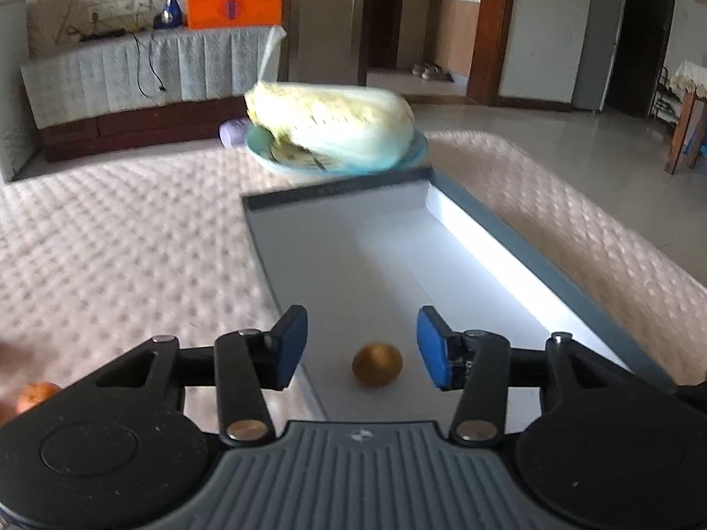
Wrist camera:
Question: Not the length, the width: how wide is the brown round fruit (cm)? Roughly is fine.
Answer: 3 centimetres

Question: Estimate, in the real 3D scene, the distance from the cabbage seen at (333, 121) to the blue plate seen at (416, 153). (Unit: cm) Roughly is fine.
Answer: 10 centimetres

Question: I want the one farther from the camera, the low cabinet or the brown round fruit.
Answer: the low cabinet

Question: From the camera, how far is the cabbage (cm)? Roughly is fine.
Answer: 39 centimetres

